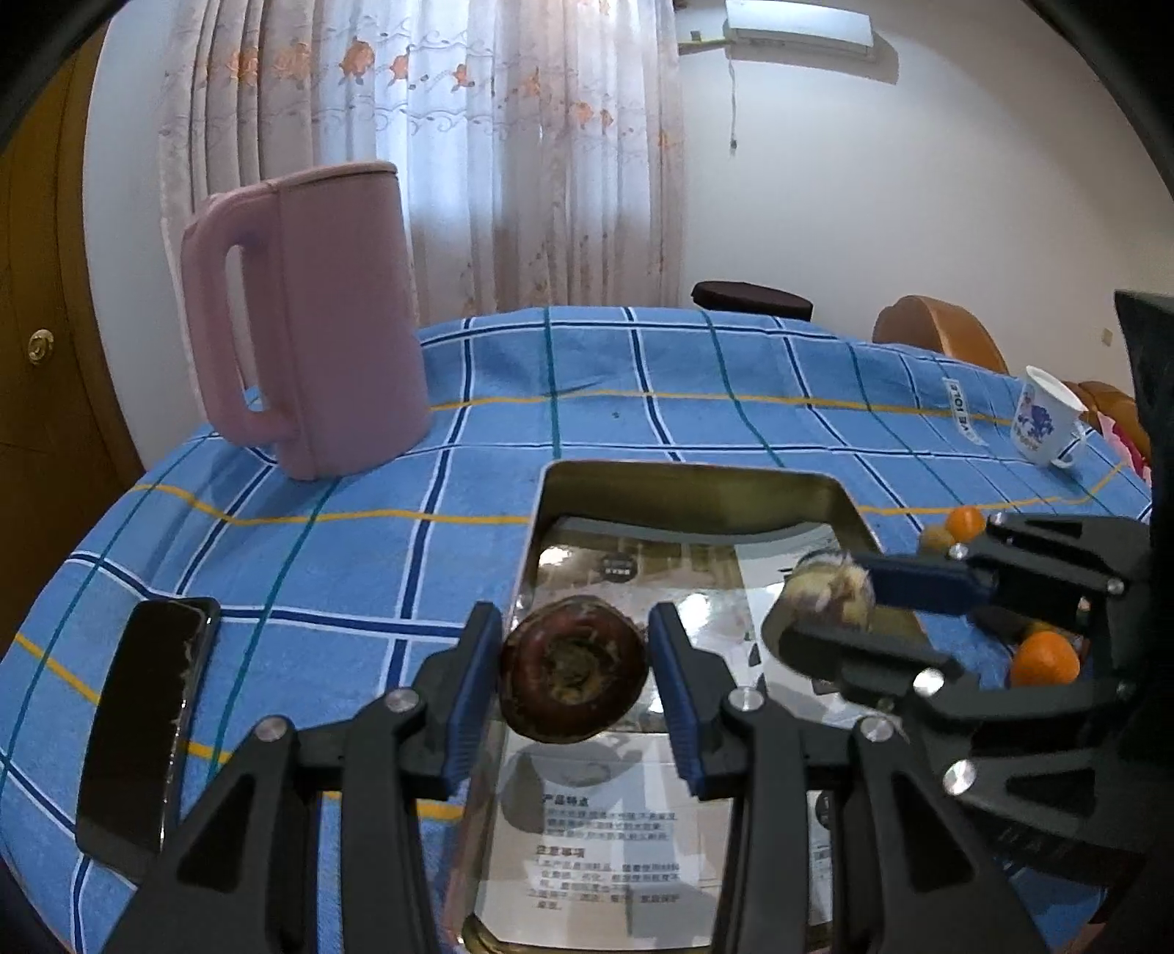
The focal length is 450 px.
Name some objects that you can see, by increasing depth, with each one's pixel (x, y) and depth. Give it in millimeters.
1. rectangular metal tray: [675, 497], 218 mm
2. pink plastic pitcher: [340, 368], 256 mm
3. dark round stool: [725, 296], 1824 mm

